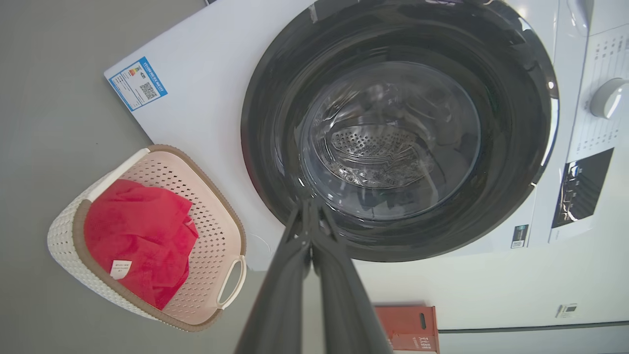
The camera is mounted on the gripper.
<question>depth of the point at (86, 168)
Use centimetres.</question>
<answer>44.6 centimetres.</answer>
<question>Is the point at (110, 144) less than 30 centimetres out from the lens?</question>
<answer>Nope.</answer>
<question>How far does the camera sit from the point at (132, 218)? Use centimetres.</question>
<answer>42.7 centimetres.</answer>
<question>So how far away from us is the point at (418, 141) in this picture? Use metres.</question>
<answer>0.468 metres.</answer>
